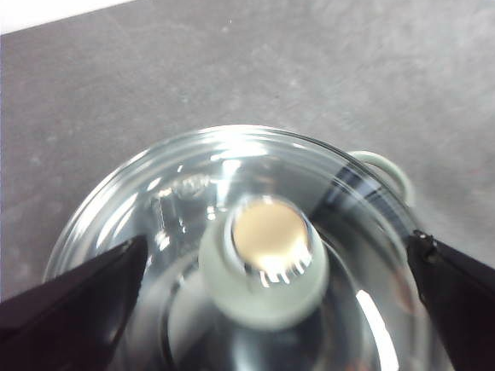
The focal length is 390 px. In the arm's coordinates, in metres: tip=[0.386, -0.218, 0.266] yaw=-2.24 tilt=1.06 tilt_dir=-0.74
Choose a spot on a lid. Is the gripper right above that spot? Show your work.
Lid: at (277, 270)
Spot straight below the gripper: (260, 326)
Error right in the image: about 0.006 m
Error up in the image: about 0.019 m
Image right, in the arm's axes = (cos(yaw), sin(yaw)) = (cos(-2.24), sin(-2.24)) = (-0.620, -0.784)
Image up, in the arm's axes = (-sin(yaw), cos(yaw)) = (0.784, -0.620)
Move = error right * image right + error up * image up = 0.006 * (-0.620, -0.784) + 0.019 * (0.784, -0.620) = (0.011, -0.016) m
New position = tip + move = (0.386, -0.218) + (0.011, -0.016) = (0.397, -0.234) m
Distance to move = sqrt(0.011^2 + (-0.016)^2) = 0.019 m
Lined up (within 0.02 m)? 0.019 < 0.02, so yes
